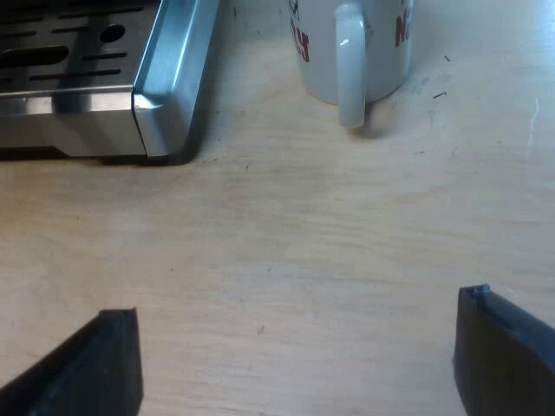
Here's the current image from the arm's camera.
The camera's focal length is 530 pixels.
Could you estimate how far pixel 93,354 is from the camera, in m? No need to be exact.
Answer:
I'd estimate 0.09 m.
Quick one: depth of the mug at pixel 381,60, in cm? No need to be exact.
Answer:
Approximately 34 cm.
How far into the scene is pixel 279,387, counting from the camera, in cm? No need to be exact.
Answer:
The camera is 28 cm from pixel 279,387.
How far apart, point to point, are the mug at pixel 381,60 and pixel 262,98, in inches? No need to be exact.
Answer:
About 4 in, straight-line.
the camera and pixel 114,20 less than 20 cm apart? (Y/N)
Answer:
N
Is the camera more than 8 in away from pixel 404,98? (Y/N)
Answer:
Y
